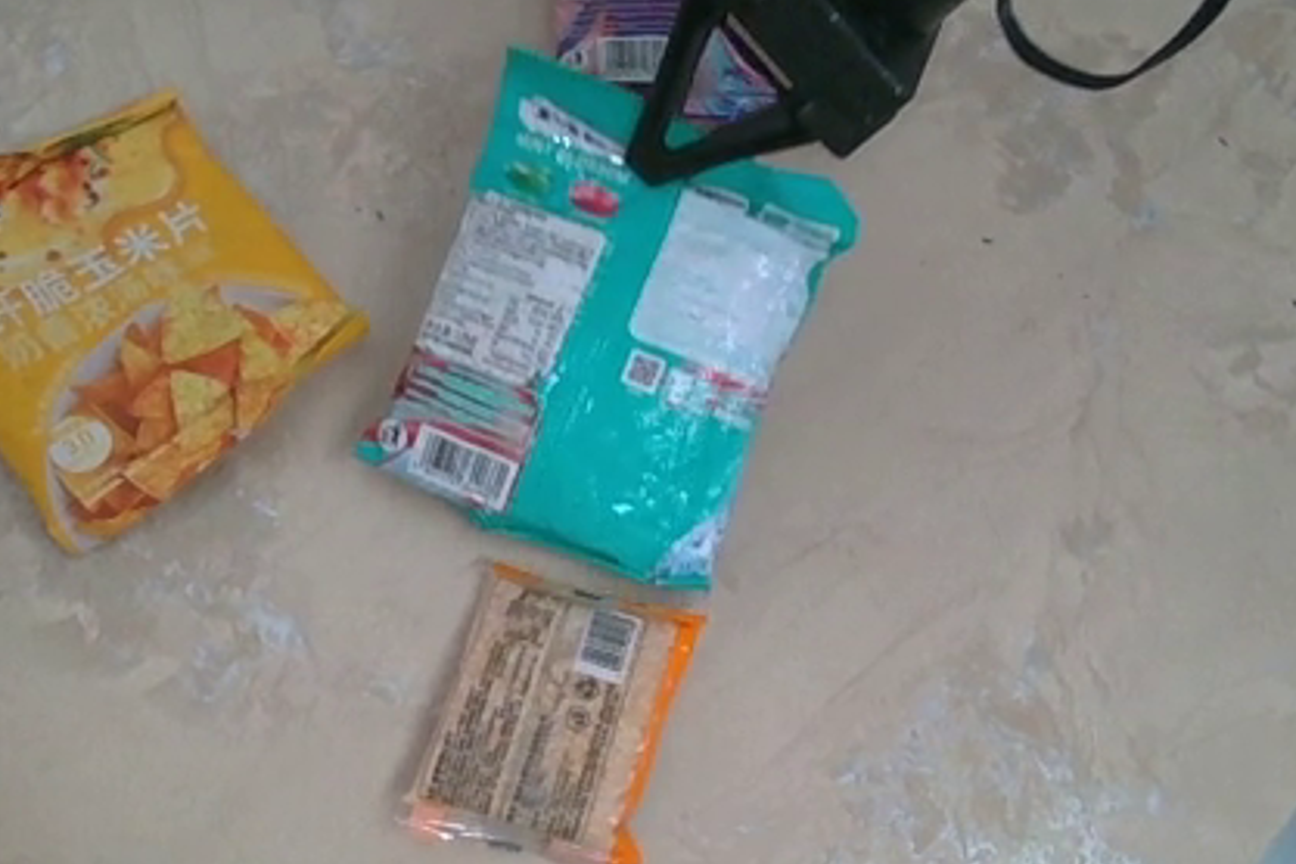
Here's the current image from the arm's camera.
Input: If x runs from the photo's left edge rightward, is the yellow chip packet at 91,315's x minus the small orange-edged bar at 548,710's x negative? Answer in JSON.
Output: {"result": "yes"}
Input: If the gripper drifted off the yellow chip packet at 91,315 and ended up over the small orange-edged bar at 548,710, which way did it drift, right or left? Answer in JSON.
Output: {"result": "right"}
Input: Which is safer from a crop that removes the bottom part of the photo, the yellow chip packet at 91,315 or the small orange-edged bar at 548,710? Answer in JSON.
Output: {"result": "the yellow chip packet"}
